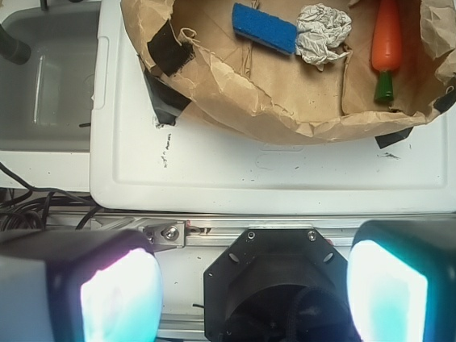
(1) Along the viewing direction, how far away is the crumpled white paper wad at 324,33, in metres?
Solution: 0.255 metres
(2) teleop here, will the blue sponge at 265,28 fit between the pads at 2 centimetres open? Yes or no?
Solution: no
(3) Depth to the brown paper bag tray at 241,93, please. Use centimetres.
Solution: 16.3 centimetres
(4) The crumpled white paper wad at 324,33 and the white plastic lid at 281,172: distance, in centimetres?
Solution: 14.5 centimetres
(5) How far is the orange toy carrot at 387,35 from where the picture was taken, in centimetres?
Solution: 26.7 centimetres
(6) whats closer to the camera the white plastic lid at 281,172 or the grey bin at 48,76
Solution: the white plastic lid
